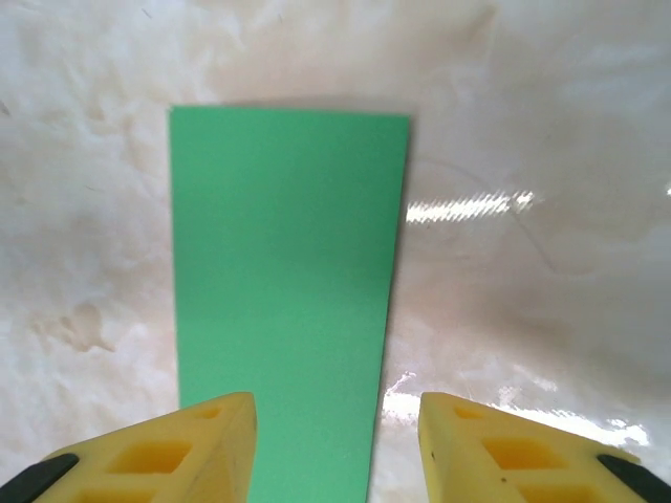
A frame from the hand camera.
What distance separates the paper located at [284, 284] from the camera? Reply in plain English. The z-distance from the camera to the paper located at [284, 284] is 0.143 m.
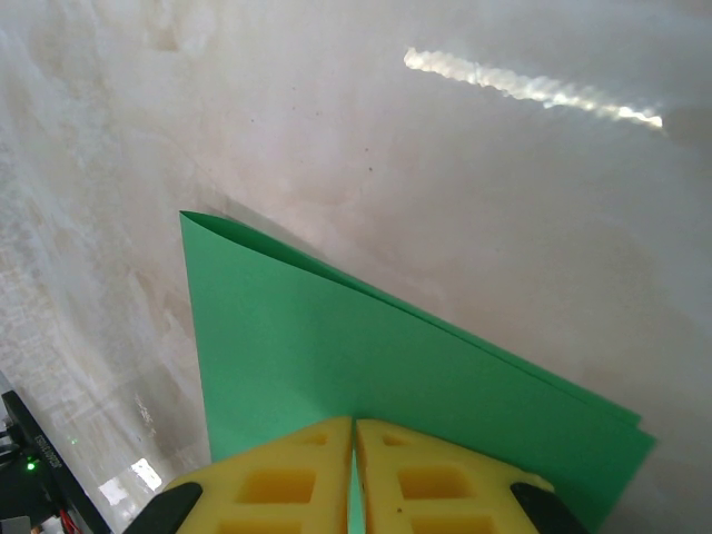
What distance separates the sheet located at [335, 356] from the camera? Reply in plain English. The z-distance from the camera to the sheet located at [335, 356] is 0.086 m.
